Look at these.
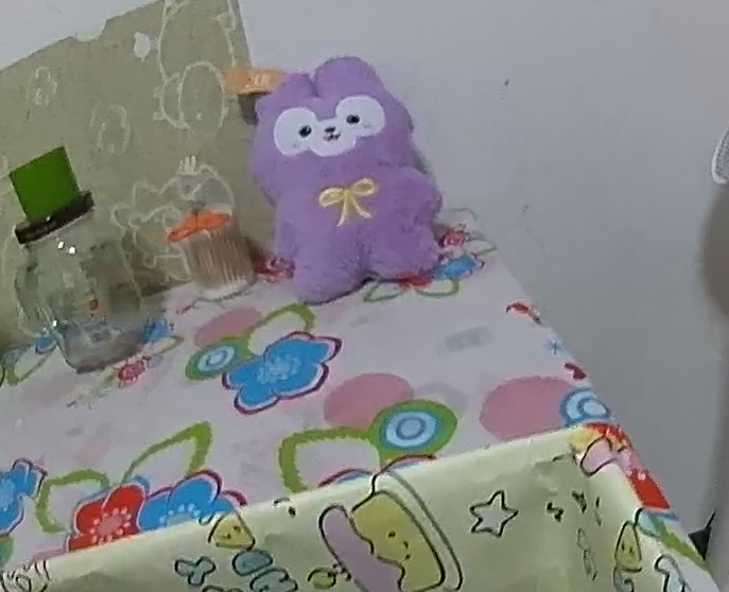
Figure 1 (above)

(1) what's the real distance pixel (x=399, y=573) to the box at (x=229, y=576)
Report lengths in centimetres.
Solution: 4.9 cm.
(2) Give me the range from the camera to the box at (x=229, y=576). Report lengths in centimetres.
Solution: 16.9 cm.
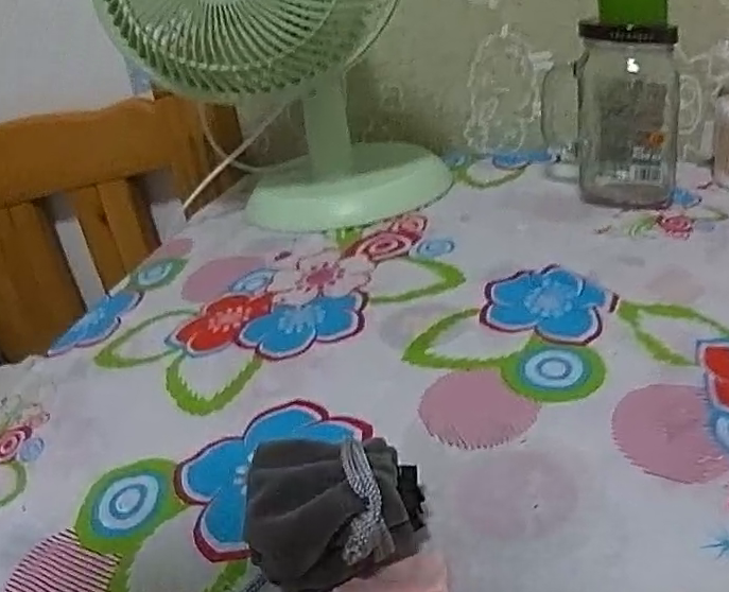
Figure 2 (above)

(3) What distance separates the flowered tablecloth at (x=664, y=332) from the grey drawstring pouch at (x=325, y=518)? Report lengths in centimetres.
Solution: 20.9 cm.
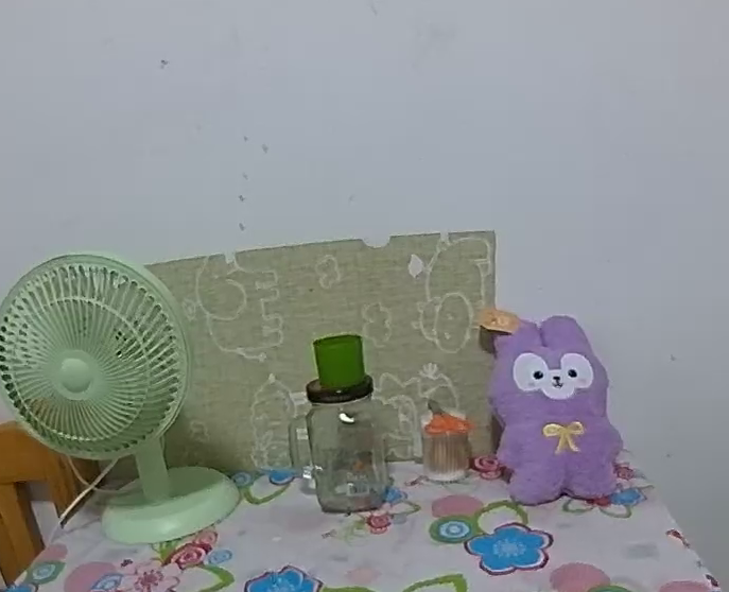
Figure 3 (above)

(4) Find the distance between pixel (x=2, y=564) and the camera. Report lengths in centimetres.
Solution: 85.7 cm.
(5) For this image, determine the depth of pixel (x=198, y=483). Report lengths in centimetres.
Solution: 74.6 cm.
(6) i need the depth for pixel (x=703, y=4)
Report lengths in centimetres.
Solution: 70.0 cm.
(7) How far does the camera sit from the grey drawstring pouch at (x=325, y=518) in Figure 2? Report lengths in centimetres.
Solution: 19.5 cm.
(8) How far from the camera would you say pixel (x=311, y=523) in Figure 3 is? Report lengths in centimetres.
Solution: 66.6 cm.
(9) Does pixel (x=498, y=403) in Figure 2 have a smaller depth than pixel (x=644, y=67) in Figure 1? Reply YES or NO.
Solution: YES.
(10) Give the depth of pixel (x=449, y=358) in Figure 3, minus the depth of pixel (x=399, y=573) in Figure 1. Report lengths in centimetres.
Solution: 62.3 cm.
